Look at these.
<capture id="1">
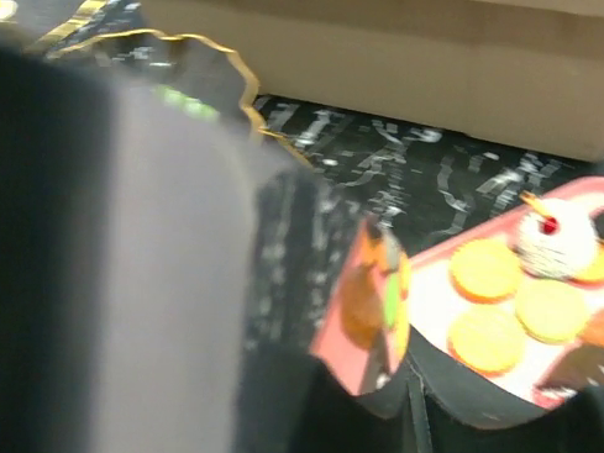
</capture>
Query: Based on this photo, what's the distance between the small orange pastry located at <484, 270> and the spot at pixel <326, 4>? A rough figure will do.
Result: 22 cm
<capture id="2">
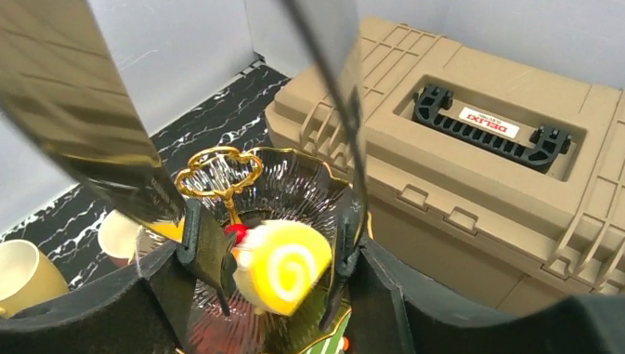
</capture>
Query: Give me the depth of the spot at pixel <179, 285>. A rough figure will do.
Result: 11 cm
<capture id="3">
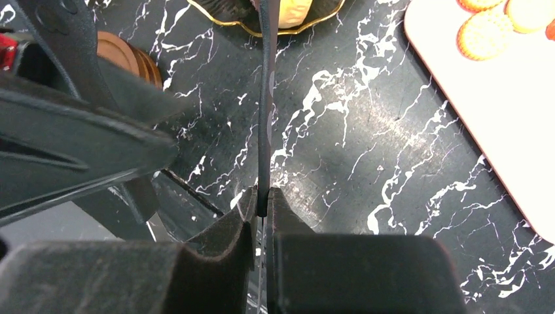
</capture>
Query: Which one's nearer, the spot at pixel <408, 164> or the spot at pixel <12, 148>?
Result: the spot at pixel <12, 148>
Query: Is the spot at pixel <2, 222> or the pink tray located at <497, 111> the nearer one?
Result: the spot at pixel <2, 222>
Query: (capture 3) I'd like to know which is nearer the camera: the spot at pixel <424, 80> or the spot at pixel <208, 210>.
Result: the spot at pixel <424, 80>
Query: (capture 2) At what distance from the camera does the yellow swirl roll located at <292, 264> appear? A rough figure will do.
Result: 25 cm
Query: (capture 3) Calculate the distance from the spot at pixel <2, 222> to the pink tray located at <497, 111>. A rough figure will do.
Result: 39 cm
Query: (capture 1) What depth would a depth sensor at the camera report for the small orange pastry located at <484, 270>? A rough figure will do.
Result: 37 cm
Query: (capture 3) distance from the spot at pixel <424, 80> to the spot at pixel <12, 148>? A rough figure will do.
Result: 34 cm
